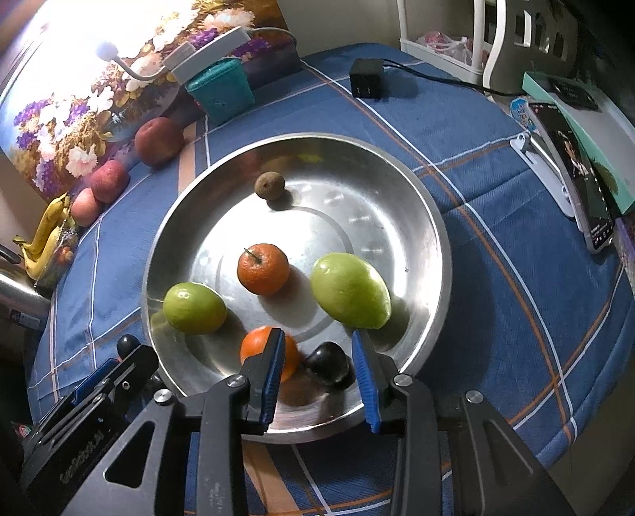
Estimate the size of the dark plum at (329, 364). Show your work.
Physical span ≈ 2.2 cm
Opposite edges: (316, 377), (344, 352)
Span in the image = √((344 − 316)² + (377 − 352)²) = 38 px
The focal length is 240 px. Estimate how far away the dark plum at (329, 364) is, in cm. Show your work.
Distance = focal length × physical span ÷ span in the image = 240 × 2.2 ÷ 38 = 13.9 cm
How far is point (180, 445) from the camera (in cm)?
5.4
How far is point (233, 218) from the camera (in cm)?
21.2
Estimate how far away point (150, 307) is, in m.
0.17
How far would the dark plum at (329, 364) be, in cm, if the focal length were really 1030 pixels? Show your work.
Distance = focal length × physical span ÷ span in the image = 1030 × 2.2 ÷ 38 = 59.6 cm
